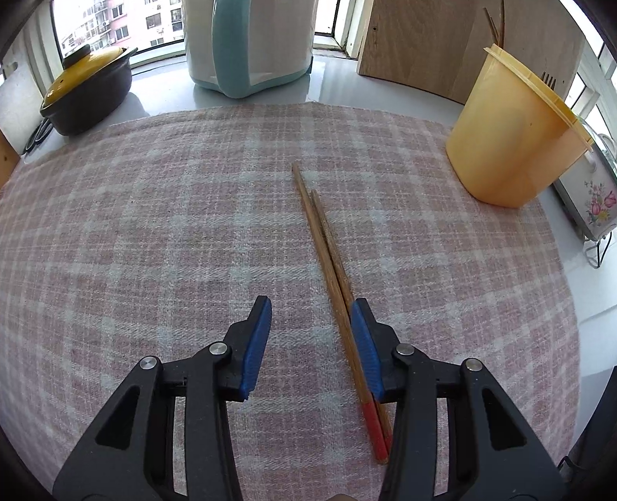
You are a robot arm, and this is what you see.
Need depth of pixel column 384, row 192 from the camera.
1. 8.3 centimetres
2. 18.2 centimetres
2.
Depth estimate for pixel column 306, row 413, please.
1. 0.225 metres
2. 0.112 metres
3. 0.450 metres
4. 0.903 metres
2.
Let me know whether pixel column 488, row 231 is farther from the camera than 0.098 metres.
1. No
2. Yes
2.
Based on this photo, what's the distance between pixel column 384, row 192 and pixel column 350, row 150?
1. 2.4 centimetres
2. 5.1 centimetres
2.
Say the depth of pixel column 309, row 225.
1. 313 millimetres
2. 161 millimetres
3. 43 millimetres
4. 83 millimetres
2.
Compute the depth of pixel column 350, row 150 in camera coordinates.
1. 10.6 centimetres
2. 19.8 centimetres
2.
